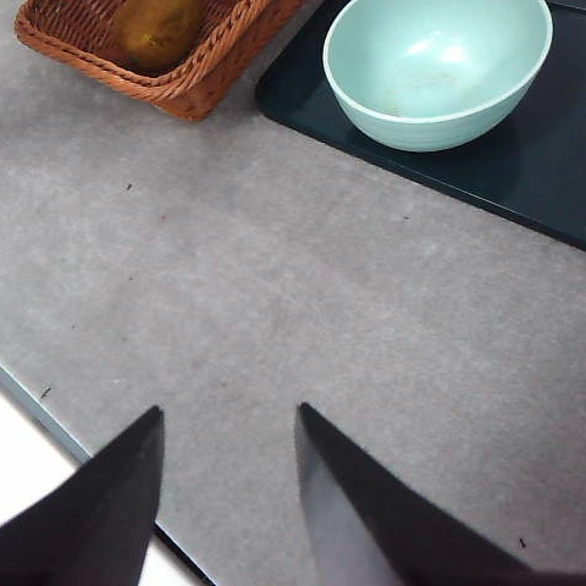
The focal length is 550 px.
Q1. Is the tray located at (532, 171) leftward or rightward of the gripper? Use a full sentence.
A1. Relative to my fingers, the tray located at (532, 171) is on my right.

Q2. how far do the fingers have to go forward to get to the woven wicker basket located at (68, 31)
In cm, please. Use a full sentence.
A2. In the gripper's forward direction, the gap from the tips to the woven wicker basket located at (68, 31) measures 40.0 centimetres.

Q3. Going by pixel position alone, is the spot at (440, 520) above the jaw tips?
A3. No.

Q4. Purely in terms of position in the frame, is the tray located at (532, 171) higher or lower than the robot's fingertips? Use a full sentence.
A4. The tray located at (532, 171) is higher in the frame.

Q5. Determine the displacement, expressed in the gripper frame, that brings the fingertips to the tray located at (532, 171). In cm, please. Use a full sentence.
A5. The fingertips will meet the tray located at (532, 171) after a gripper-frame move of 17.5 centimetres right, 2.1 centimetres up and 21.7 centimetres forward.

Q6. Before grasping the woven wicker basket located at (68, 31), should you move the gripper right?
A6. No

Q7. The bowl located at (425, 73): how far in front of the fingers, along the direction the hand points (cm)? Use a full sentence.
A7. Depth-wise, along the approach, the bowl located at (425, 73) lies in front of the fingers by 28.5 centimetres.

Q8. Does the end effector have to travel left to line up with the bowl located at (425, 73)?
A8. No

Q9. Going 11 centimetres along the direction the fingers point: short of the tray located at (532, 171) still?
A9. Yes

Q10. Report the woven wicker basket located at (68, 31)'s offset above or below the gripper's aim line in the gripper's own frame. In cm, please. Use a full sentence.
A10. The up/down offset of the woven wicker basket located at (68, 31) from the tool axis, in the tool frame, is 10.7 centimetres up.

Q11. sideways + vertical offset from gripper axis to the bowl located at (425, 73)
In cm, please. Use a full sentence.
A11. The in-plane displacement from the gripper axis to the bowl located at (425, 73) amounts to 13.0 centimetres right and 7.4 centimetres up.

